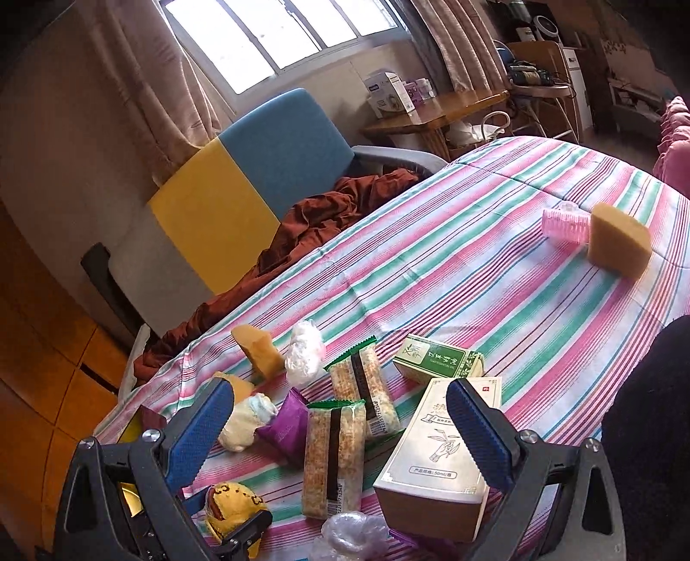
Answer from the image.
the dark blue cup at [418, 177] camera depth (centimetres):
Not in this picture
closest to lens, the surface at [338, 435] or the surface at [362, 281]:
surface at [338, 435]
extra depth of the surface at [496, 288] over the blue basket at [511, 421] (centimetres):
Not in this picture
